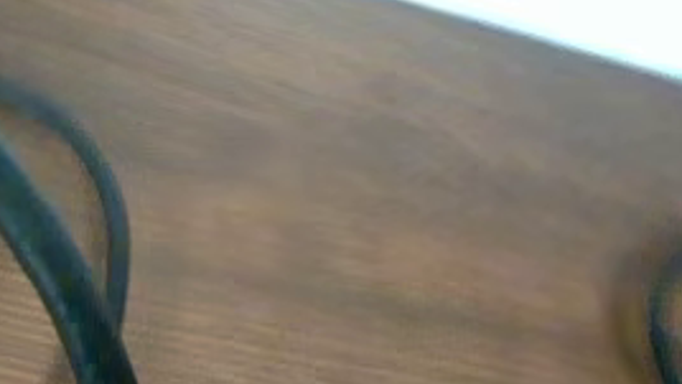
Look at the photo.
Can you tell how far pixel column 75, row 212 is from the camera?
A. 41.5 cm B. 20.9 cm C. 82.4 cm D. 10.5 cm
B

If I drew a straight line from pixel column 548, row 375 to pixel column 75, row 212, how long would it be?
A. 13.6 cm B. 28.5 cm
A

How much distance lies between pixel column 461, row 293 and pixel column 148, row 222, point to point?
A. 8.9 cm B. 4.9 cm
A

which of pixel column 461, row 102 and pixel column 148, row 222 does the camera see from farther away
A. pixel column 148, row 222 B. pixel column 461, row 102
B

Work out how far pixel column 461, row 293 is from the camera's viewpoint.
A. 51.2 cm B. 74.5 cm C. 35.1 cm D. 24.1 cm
D

